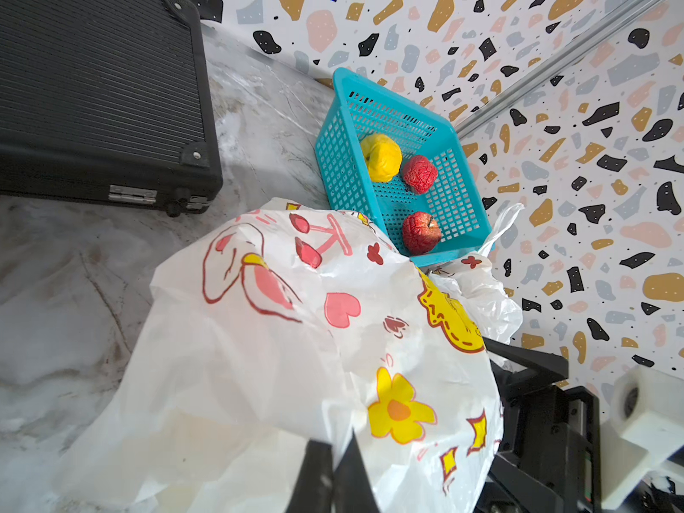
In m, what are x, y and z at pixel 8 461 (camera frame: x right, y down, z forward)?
(-0.210, 0.121, 0.171)

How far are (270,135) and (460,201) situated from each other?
1.273 ft

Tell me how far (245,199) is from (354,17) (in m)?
0.326

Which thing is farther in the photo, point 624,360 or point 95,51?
point 624,360

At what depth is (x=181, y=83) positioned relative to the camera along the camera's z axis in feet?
0.868

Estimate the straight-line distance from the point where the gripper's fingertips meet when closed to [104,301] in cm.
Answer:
23.4

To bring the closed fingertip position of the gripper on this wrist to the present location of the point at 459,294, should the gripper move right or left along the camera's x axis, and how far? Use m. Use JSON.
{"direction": "right", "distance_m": 0.161}

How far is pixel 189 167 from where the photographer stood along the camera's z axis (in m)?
0.246

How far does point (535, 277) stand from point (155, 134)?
78.5 centimetres

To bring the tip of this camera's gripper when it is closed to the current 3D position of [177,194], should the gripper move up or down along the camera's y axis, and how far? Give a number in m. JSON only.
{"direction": "up", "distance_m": 0.104}

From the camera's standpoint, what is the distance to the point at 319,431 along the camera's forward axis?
0.077m

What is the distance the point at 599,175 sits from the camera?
61.6 cm

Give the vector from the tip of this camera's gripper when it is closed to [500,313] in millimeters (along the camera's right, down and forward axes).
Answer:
(207, 16, 282)

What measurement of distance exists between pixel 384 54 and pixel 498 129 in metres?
0.391

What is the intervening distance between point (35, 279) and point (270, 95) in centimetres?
34.1

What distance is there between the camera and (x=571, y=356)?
65.2 centimetres

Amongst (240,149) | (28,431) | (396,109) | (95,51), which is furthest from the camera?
(396,109)

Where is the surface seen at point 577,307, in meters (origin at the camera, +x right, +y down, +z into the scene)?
(0.520, 0.106, 0.643)

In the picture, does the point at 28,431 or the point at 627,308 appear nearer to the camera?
the point at 28,431

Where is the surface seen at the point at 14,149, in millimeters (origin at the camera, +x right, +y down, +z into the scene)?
(-204, -63, 176)

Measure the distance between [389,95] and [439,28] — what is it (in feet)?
0.584

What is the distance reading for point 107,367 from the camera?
0.708 ft

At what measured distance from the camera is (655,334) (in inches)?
22.14

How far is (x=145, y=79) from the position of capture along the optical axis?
243mm

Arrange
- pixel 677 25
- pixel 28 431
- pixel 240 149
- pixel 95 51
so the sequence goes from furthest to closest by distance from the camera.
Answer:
pixel 677 25 → pixel 240 149 → pixel 95 51 → pixel 28 431

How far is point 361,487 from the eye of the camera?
6.3 cm
